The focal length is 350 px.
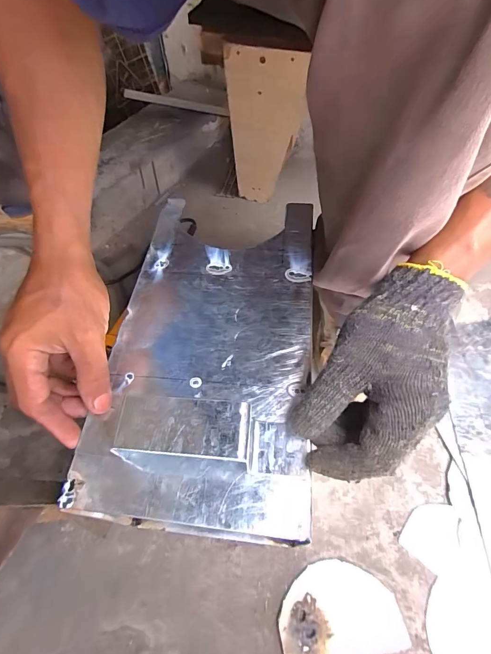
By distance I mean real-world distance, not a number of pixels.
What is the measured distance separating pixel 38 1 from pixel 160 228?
0.206 metres

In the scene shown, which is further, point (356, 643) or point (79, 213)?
point (356, 643)

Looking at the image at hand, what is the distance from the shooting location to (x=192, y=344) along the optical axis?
0.318 metres

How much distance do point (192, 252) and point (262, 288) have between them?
9.1cm

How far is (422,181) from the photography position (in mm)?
167

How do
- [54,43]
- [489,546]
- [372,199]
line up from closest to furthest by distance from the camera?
[372,199]
[54,43]
[489,546]

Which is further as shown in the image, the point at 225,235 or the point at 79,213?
the point at 225,235

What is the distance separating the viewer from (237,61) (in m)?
0.473

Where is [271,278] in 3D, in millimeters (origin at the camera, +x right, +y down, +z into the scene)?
(26, -50, 359)

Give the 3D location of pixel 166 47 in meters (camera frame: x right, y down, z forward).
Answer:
(-0.182, -0.646, 0.788)

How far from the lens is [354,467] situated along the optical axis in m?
0.233

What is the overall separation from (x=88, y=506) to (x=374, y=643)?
30.5 cm

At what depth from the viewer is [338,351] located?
250mm

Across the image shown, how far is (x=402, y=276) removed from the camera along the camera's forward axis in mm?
252

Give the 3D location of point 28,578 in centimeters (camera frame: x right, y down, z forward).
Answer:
(-22.5, 26.0, 36.6)

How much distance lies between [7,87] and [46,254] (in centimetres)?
12.8

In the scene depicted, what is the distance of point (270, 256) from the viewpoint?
0.374 m

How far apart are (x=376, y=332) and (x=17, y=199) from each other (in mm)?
493

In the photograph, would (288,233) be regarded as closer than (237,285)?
No

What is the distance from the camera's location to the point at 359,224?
0.228m

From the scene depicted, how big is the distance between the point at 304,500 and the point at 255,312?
0.540 feet

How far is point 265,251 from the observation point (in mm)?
381

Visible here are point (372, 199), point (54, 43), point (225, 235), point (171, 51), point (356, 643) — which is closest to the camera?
point (372, 199)
